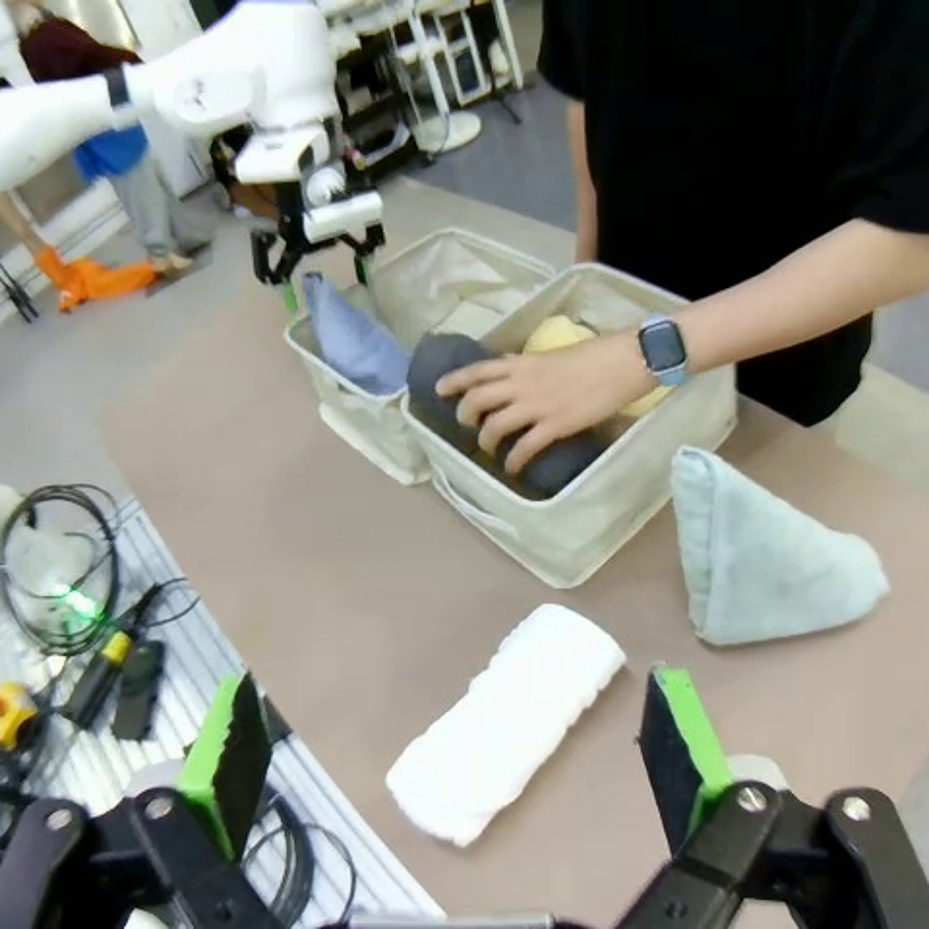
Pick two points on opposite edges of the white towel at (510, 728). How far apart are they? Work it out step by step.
Actual size ~ 8.3 cm
Opposite edges: (468, 690), (545, 759)
Size in the image = sqrt((545 - 468)**2 + (759 - 690)**2) = 103 px
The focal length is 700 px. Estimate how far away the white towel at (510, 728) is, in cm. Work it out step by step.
Depth = focal length * actual size / size in the image = 700 * 8.3 / 103 = 56.4 cm
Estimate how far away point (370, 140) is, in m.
3.111
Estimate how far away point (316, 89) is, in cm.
60.0
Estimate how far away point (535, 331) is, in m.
0.758
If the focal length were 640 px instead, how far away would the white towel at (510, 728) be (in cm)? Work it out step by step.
Depth = focal length * actual size / size in the image = 640 * 8.3 / 103 = 51.6 cm
